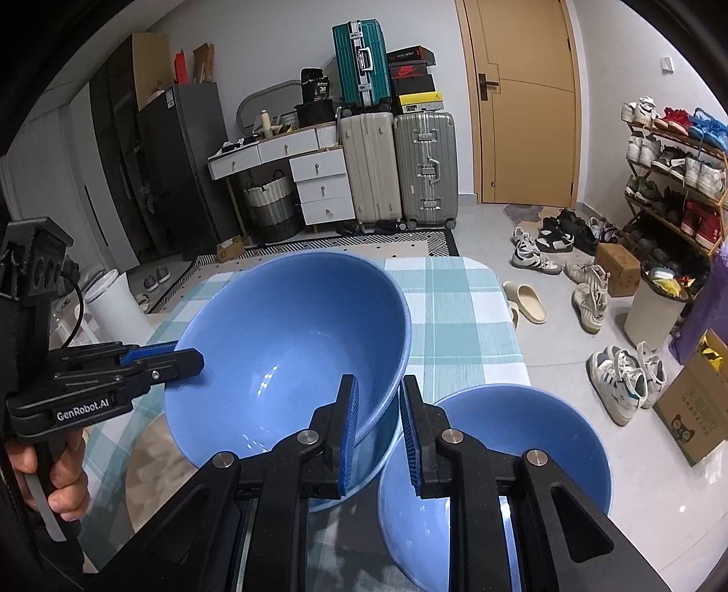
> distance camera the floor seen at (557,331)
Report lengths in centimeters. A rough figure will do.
Its depth is about 90cm.
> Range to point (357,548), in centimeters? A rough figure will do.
Somewhere near 20cm.
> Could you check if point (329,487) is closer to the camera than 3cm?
no
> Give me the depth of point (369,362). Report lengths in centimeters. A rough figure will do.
Somewhere near 19cm.
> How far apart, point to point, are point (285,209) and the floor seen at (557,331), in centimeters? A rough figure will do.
Around 177cm.
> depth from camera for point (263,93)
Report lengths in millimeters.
About 1501mm.
